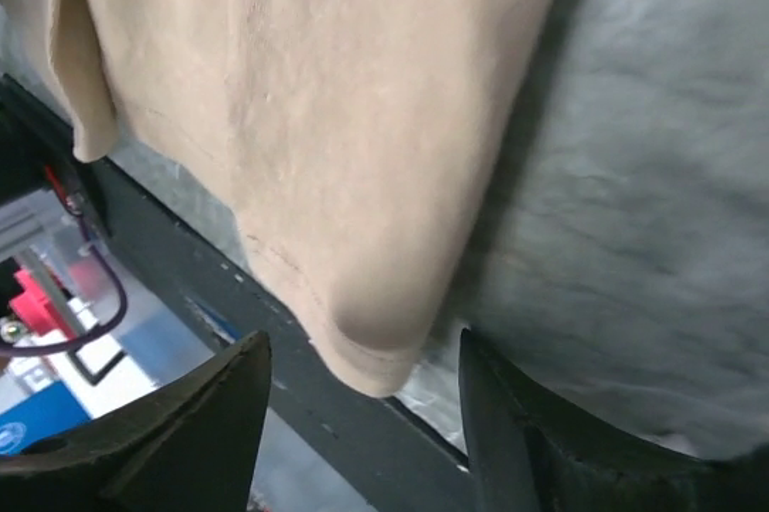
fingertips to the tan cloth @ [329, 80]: 7 centimeters.
